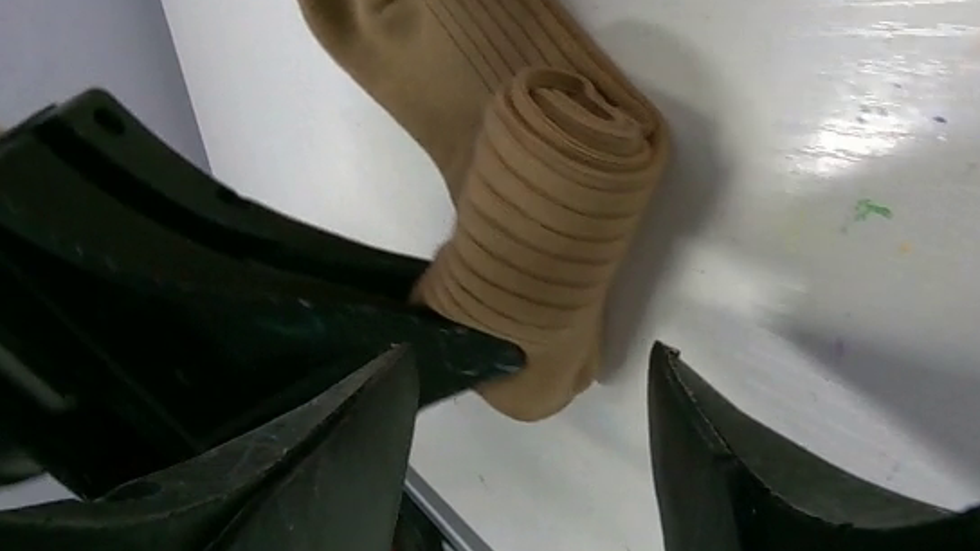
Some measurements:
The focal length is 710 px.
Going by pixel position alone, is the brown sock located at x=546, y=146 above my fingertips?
Yes
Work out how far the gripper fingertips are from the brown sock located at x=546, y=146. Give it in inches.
Approx. 1.8 in
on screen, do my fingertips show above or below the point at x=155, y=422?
Above
